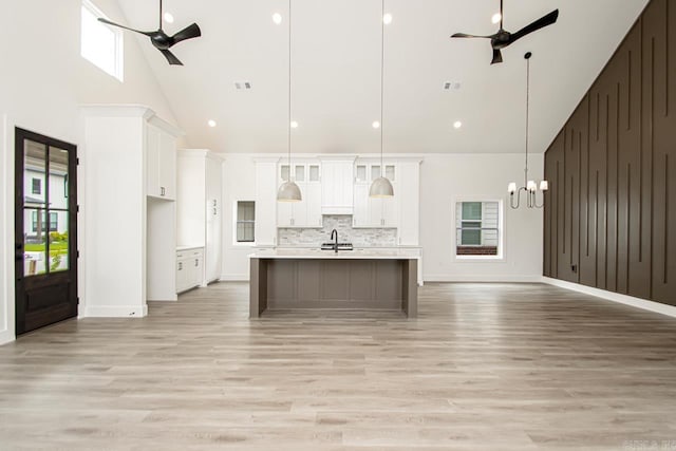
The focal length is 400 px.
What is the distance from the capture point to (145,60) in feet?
22.6

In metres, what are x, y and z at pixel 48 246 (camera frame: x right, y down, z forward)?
(-3.38, 0.25, 4.69)

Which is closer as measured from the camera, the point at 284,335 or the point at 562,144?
the point at 284,335

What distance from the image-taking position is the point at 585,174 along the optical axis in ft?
24.6

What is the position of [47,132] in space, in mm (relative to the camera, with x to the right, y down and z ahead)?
(-3363, -1074, 4645)

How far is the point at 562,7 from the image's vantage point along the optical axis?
6.08 metres

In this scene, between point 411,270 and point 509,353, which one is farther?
point 411,270

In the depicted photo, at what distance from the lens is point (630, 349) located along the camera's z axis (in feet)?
13.2

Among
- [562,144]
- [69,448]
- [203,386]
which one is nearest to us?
[69,448]

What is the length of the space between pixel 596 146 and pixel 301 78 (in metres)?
5.43

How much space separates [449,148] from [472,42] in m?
2.76

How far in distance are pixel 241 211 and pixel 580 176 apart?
23.1 ft

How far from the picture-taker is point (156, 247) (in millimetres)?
6566

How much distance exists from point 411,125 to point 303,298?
4.45 metres

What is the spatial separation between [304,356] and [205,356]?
36.3 inches

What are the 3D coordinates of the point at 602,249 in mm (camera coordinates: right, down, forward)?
(4575, 420, 6949)

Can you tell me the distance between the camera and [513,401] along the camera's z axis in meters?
2.79

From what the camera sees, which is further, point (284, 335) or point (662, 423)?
point (284, 335)

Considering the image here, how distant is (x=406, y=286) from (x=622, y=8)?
5.32 meters

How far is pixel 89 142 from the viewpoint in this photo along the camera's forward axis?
5309mm

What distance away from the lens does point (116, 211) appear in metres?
5.34

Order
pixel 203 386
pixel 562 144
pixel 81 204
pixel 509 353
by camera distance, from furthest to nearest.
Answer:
pixel 562 144 > pixel 81 204 > pixel 509 353 > pixel 203 386

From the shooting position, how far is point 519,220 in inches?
357
